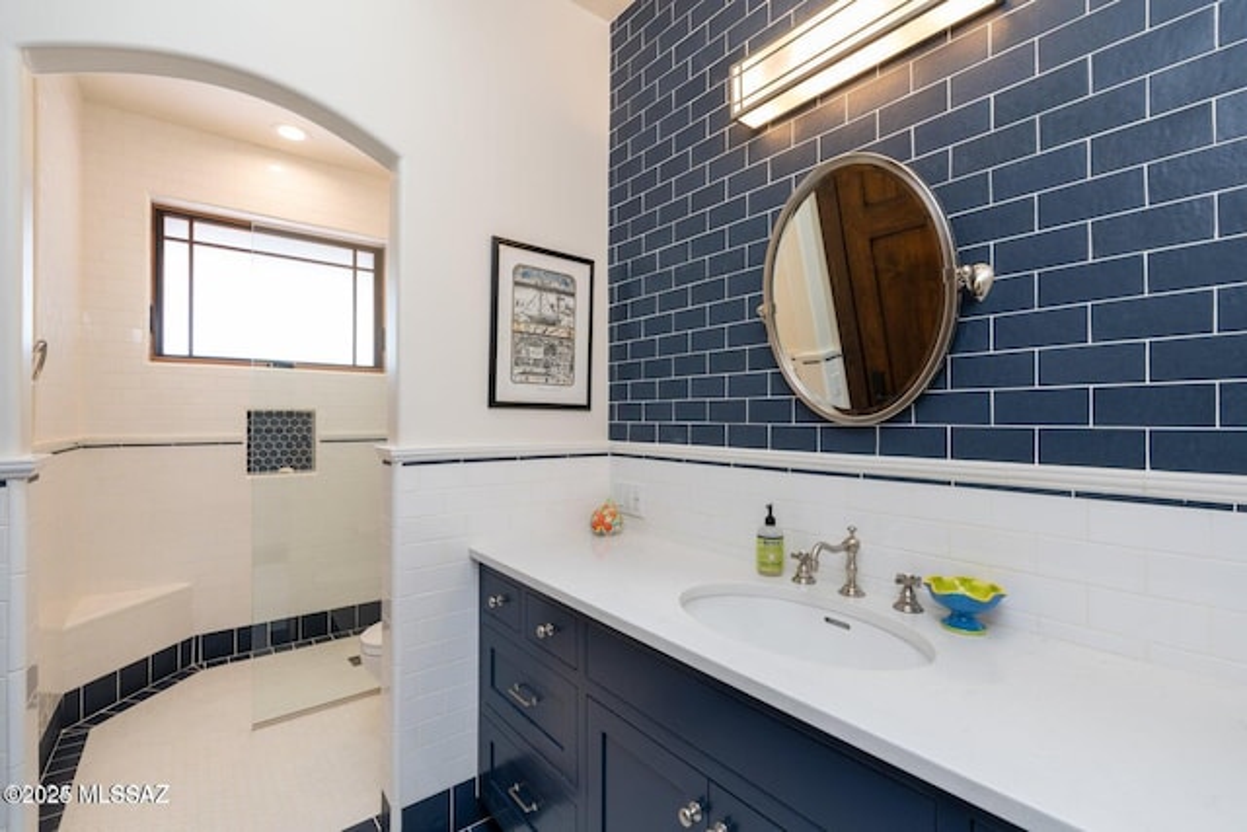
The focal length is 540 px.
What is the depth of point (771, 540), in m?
1.47
